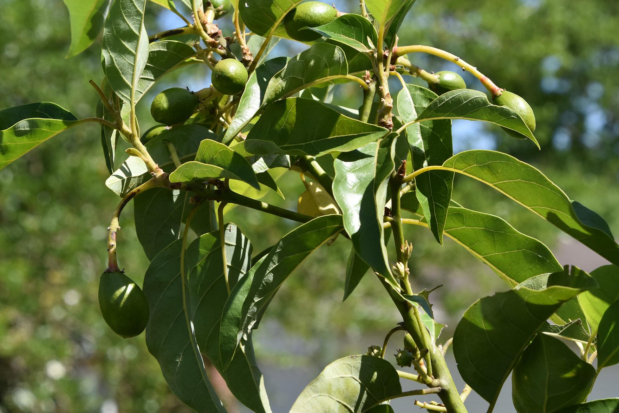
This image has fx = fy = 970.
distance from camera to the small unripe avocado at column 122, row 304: 68.2 cm.
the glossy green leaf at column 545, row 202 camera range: 62.9 cm.
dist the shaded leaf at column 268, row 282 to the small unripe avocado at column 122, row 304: 11.1 cm.
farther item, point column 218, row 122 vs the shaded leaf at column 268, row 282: Point column 218, row 122.
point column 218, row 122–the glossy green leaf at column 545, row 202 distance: 26.4 cm.
